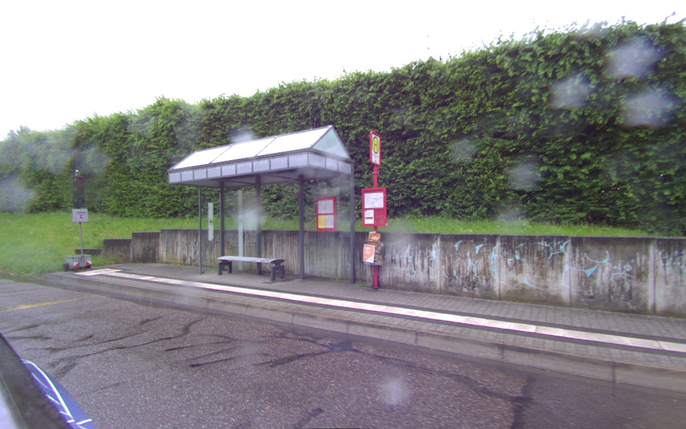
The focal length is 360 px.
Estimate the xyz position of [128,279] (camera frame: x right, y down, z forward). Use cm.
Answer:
(-513, 158, 872)

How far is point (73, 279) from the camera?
9340mm

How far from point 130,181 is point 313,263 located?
34.2 feet

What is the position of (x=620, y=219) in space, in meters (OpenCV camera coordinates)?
(5.48, 0.11, 6.90)

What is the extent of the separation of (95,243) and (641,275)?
573 inches

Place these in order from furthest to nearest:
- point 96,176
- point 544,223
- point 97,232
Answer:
point 96,176
point 97,232
point 544,223

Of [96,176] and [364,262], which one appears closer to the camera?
[364,262]

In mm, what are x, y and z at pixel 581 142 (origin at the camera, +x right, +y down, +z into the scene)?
(4893, -1394, 7169)

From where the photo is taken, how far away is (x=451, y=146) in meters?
8.33

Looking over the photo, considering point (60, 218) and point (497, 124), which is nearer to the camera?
point (497, 124)

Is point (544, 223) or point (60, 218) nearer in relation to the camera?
point (544, 223)

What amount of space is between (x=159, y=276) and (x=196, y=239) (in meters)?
1.84

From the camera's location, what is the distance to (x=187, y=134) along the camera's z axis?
1276cm

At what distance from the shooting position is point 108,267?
440 inches

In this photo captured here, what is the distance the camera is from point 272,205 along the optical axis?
37.7 feet

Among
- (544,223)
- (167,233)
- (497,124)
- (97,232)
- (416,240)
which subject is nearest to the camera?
(416,240)

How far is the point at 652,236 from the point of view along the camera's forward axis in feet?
19.6

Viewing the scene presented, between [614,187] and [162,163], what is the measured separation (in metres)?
13.6

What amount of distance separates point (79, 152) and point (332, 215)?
14388mm

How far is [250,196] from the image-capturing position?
12027 mm

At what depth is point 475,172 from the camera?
27.6ft

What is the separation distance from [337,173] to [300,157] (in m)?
1.67

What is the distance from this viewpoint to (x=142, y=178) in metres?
14.3
